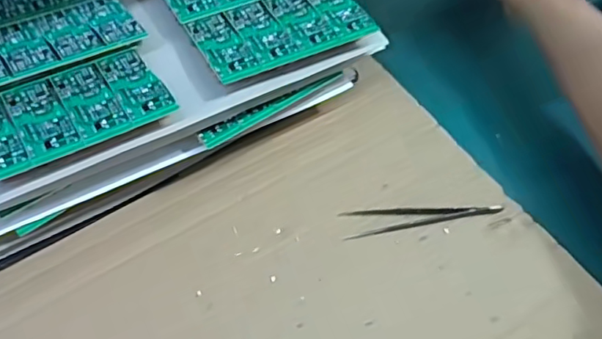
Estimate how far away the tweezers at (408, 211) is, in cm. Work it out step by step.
Edges: (339, 216), (503, 207)
Physical size across the line of sight ≈ 13.2 cm
Apparent size = √((503 − 339)² + (216 − 207)²) = 164 px
Focal length ≈ 550 px
Distance from the camera = focal length × physical size ÷ apparent size = 550 × 13.2 ÷ 164 = 44.3 cm
